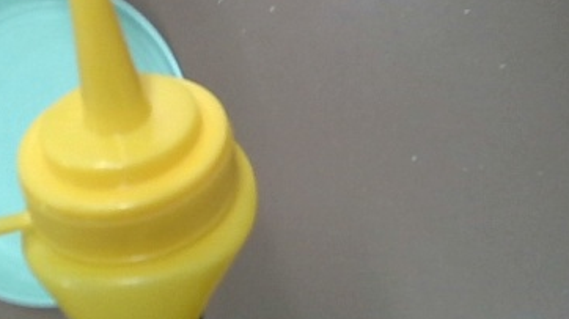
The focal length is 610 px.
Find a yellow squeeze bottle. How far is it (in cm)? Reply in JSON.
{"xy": [137, 179], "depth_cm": 9.8}
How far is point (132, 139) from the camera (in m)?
0.10
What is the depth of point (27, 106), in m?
0.39
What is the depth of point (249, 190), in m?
0.11
